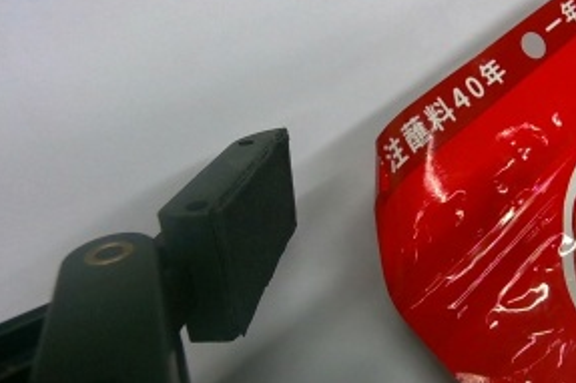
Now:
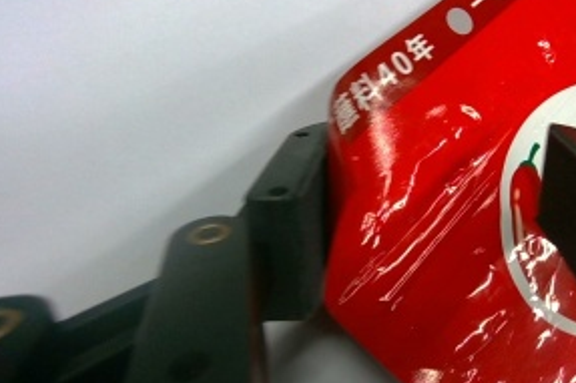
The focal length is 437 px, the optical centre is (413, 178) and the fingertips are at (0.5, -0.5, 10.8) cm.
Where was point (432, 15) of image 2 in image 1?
[506, 40]
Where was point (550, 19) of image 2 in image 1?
out of view
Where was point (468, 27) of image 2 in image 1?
[541, 51]
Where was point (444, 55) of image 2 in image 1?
[516, 79]
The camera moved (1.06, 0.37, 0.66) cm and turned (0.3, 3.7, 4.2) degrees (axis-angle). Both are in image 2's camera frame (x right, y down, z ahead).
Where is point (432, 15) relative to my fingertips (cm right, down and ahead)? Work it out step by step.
In image 1: (506, 40)
Lens distortion: small
Without the rotation = (506, 40) rotated by (-0.3, -3.7, -4.2) degrees = (467, 39)
Shift in x = 467 - 432 = 35 px
Pixels from centre = 467 - 413 = 54 px
Depth = (focal length × move right - pixels from centre × move ahead) / shift = (437 × 1.06 - 54 × 0.66) / 35 = (463.22 - 35.64) / 35 = 427.58 / 35 = 12.2 cm
Right of the camera = (x - centre x) × depth / focal length = (432 - 413) × 12.2 / 437 = 0.5 cm
Down from the camera = (y - centre y) × depth / focal length = (15 - 178) × 12.2 / 437 = -4.6 cm
From the fingertips = (right, down, depth) - fingertips = (0.5, -4.6, 12.2) - (0.5, -0.5, 10.8) = (0.0, -4.1, 1.4) cm
Is that point where the fingertips would close? no
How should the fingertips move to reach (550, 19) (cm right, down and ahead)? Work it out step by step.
In image 1: out of view, so can't triangulate
Depth by eye ≈ 13.5 cm
Right of the camera = (x - centre x) × depth / focal length = (550 - 413) × 13.5 / 437 = 4.2 cm
Down from the camera = (y - centre y) × depth / focal length = (19 - 178) × 13.5 / 437 = -4.9 cm
From the fingertips = (right, down, depth) - fingertips = (4.2, -4.9, 13.5) - (0.5, -0.5, 10.8) = (3.7, -4.4, 2.7) cm
Is that point where the fingertips would close? no
